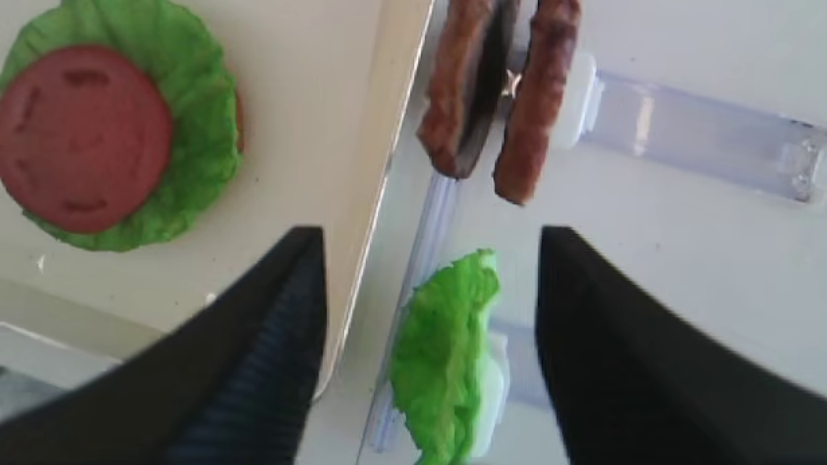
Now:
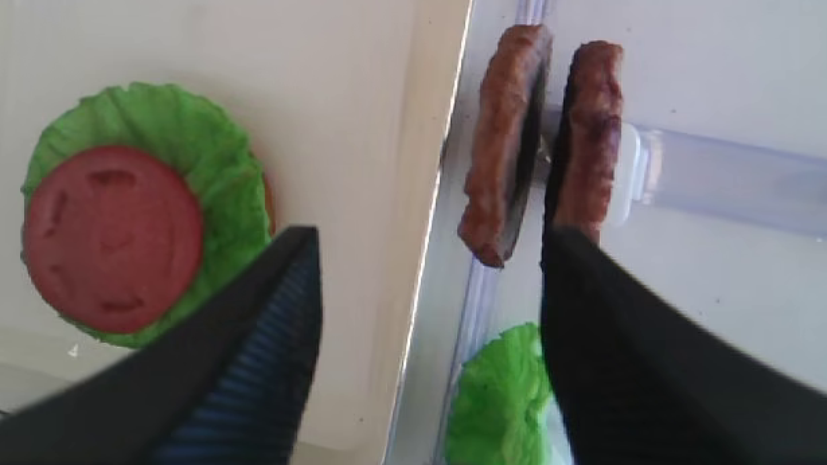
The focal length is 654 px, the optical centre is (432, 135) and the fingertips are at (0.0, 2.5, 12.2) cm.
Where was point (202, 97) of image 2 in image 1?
[182, 6]
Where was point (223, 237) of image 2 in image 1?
[192, 146]
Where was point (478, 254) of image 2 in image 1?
[434, 158]
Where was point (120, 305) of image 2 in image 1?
[83, 205]
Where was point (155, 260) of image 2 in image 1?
[122, 162]
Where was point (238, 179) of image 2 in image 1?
[211, 90]
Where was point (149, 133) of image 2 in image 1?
[127, 38]
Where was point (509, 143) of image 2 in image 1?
[471, 46]
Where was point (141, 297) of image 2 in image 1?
[105, 199]
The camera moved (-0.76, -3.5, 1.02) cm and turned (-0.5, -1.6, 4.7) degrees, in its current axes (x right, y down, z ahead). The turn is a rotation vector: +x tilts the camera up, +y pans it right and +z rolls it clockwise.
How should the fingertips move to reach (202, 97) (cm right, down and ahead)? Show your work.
Match in image 1: (182, 6)
Lens distortion: small
With the camera's turn undone = (182, 6) rotated by (0.5, 1.6, -4.7) degrees = (192, 21)
Disparity in y = 21 − 97 = -76 px
Pixels from centre = 21 − 135 = -114 px
Depth = (focal length × move down − pixels from centre × move ahead) / disparity = (654 × (-3.5) − (-114) × 1.02) / (-76) = (-2289 − (-116.28)) / (-76) = -2172.72 / (-76) = 28.6 cm
Right of the camera = (x − centre x) × depth / focal length = (202 − 432) × 28.6 / 654 = -10.1 cm
Down from the camera = (y − centre y) × depth / focal length = (97 − 135) × 28.6 / 654 = -1.7 cm
Offset = (right, down, depth) − fingertips = (-10.1, -1.7, 28.6) − (0.0, 2.5, 12.2) = (-10.1, -4.2, 16.4) cm
Between the fingers? no
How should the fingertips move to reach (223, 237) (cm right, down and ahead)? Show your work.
Match in image 1: (192, 146)
Lens distortion: small
With the camera's turn undone = (192, 146) rotated by (0.5, 1.6, -4.7) degrees = (214, 159)
Disparity in y = 159 − 237 = -78 px
Pixels from centre = 159 − 135 = 24 px
Depth = (focal length × move down − pixels from centre × move ahead) / disparity = (654 × (-3.5) − 24 × 1.02) / (-78) = (-2289 − 24.48) / (-78) = -2313.48 / (-78) = 29.7 cm
Right of the camera = (x − centre x) × depth / focal length = (223 − 432) × 29.7 / 654 = -9.5 cm
Down from the camera = (y − centre y) × depth / focal length = (237 − 135) × 29.7 / 654 = 4.6 cm
Offset = (right, down, depth) − fingertips = (-9.5, 4.6, 29.7) − (0.0, 2.5, 12.2) = (-9.5, 2.1, 17.5) cm
Between the fingers? no
